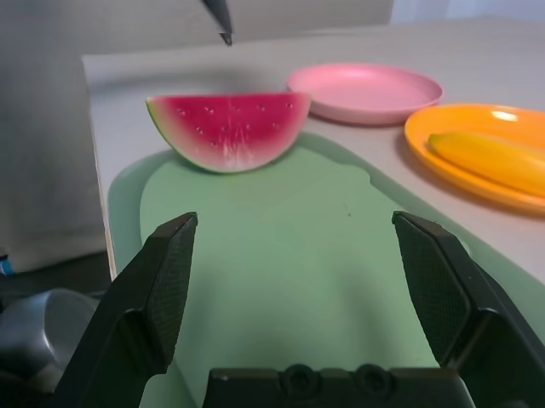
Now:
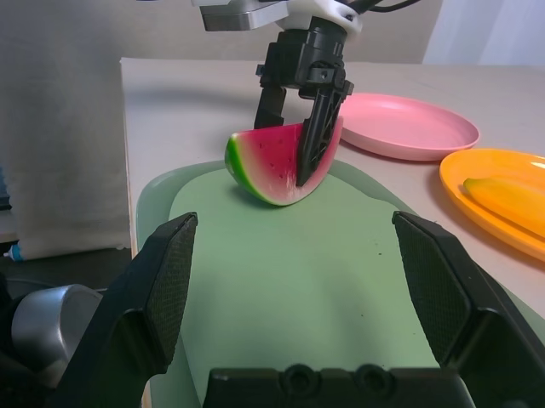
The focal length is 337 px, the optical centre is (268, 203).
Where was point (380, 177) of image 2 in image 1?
[348, 144]
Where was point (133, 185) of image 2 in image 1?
[103, 179]
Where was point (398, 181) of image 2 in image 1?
[365, 146]
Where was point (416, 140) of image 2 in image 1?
[382, 104]
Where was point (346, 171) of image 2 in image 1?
[314, 142]
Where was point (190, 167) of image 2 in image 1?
[157, 155]
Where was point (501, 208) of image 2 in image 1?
[465, 159]
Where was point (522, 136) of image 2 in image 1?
[485, 89]
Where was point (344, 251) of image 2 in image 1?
[315, 218]
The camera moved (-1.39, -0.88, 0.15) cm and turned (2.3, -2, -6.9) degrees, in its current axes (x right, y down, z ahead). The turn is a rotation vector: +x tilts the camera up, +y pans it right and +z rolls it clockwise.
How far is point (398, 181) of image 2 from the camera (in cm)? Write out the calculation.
In image 1: (365, 146)
Lens distortion: small
Without the rotation = (365, 146) rotated by (-2.3, 2, 6.9) degrees = (383, 172)
Disparity in x = 383 − 398 = -15 px
Pixels from centre = 383 − 268 = 115 px
Depth = (focal length × move right − pixels from centre × move ahead) / disparity = (337 × (-1.39) − 115 × 0.15) / (-15) = (-468.43 − 17.25) / (-15) = -485.68 / (-15) = 32.4 cm
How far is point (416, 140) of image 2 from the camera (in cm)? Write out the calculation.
In image 1: (382, 104)
Lens distortion: small
Without the rotation = (382, 104) rotated by (-2.3, 2, 6.9) degrees = (404, 132)
Disparity in x = 404 − 416 = -12 px
Pixels from centre = 404 − 268 = 136 px
Depth = (focal length × move right − pixels from centre × move ahead) / disparity = (337 × (-1.39) − 136 × 0.15) / (-12) = (-468.43 − 20.4) / (-12) = -488.83 / (-12) = 40.7 cm
